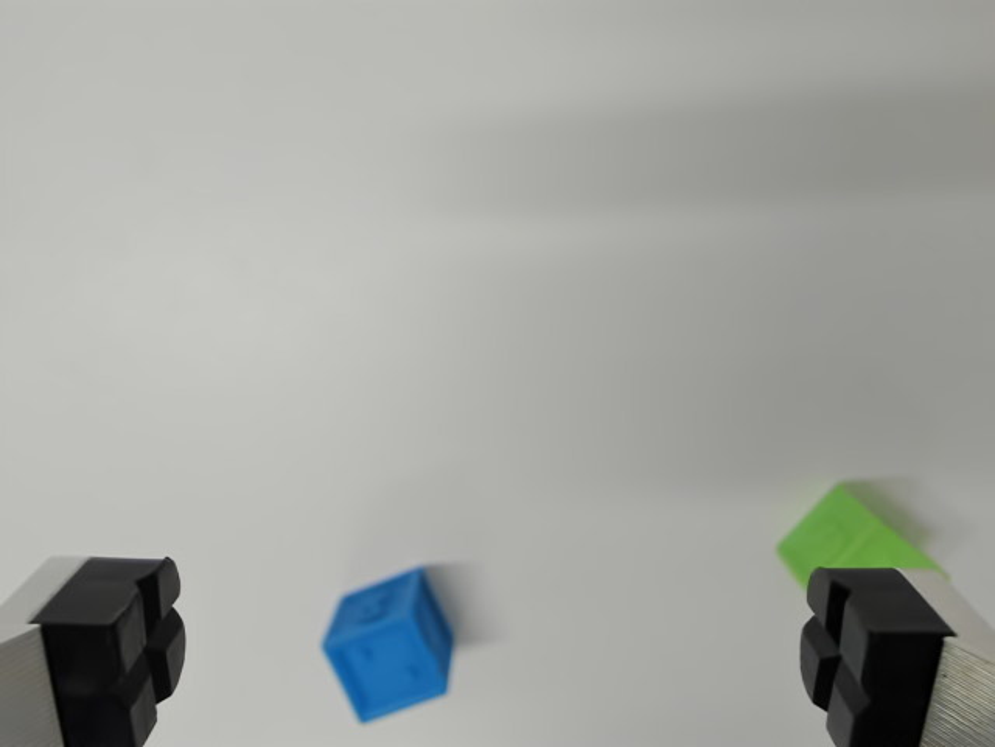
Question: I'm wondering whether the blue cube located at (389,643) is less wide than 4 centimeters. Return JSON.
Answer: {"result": false}

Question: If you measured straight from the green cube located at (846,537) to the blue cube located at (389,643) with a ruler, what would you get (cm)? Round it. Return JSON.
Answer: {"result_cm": 25}

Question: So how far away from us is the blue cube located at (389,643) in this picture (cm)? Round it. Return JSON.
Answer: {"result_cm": 43}

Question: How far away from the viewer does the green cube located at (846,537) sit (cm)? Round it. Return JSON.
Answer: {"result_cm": 41}

